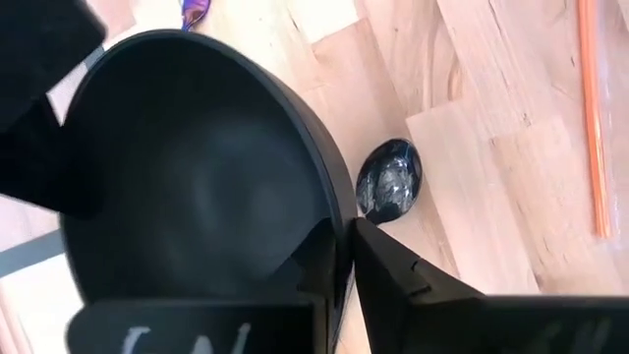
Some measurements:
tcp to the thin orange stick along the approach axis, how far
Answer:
10.1 cm.
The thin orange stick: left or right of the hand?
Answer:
Right.
